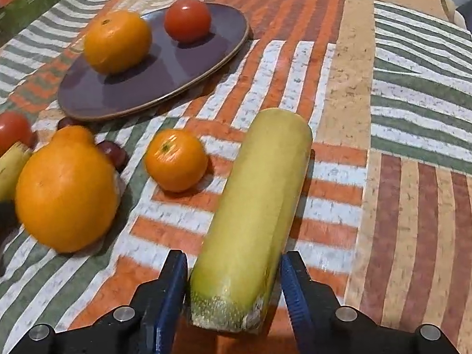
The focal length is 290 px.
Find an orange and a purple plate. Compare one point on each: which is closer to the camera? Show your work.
Orange: at (175, 155), depth ~ 14.5 cm
Purple plate: at (172, 66), depth ~ 23.8 cm
Compare the depths: 14.5 < 23.8
Answer: orange
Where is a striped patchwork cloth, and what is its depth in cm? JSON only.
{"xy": [430, 214], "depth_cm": 12.9}
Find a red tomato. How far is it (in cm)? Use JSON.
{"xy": [188, 18], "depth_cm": 23.0}
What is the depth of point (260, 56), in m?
0.214
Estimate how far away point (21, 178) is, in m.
0.132
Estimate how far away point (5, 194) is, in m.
0.160
